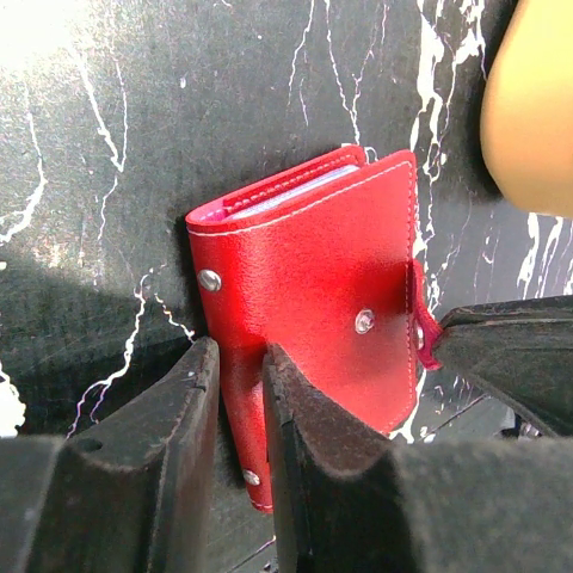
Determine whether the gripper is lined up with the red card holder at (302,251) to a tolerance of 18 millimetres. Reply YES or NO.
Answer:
NO.
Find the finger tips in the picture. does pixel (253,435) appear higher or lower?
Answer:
Lower.
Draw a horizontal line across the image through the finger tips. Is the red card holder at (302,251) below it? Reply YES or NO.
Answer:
NO.
